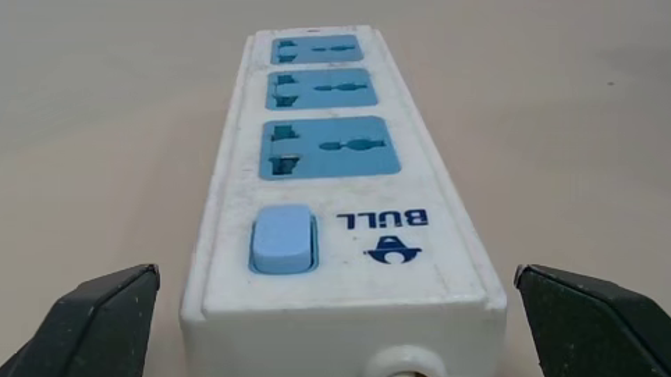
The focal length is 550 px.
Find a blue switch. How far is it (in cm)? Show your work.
Location: (281, 245)
Opposite edges: (283, 205), (283, 273)
Apparent size = 273 - 205 = 68 px
Actual size ≈ 1.3 cm
Depth = focal length * actual size / apparent size = 550 * 1.3 / 68 = 10.5 cm
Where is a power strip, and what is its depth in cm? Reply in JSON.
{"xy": [344, 276], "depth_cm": 10.2}
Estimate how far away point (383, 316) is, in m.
0.097
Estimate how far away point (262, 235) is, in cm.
9.7
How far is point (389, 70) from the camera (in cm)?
18.4
